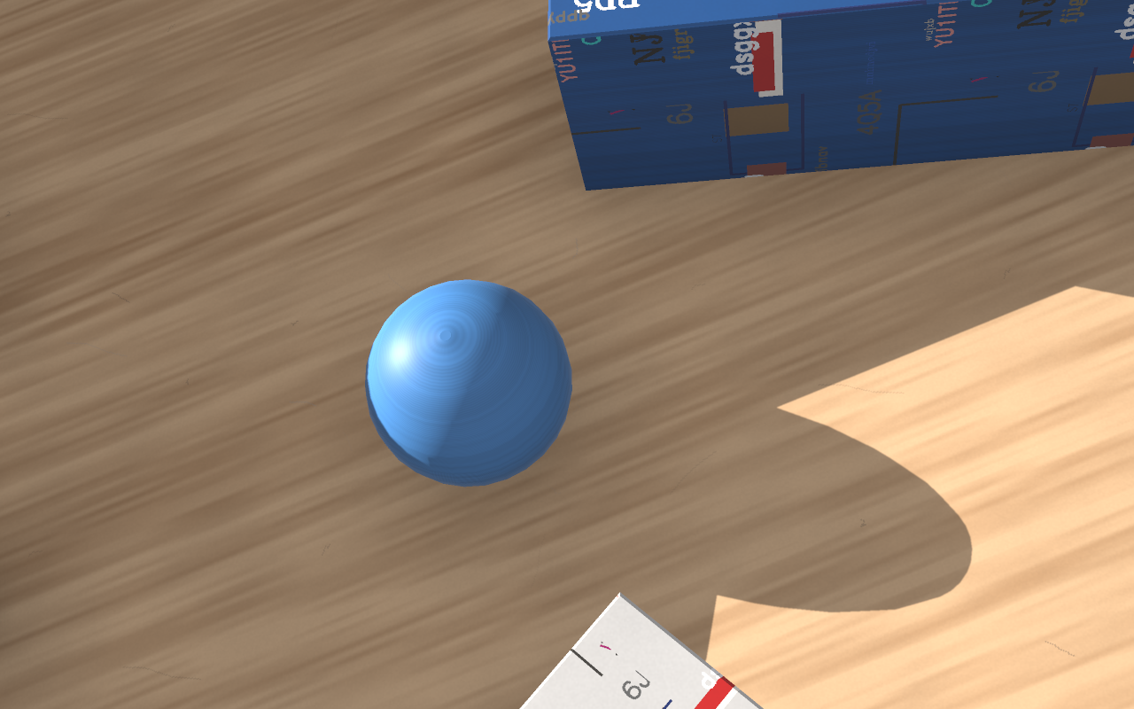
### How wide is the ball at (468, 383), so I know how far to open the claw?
Something like 55 mm.

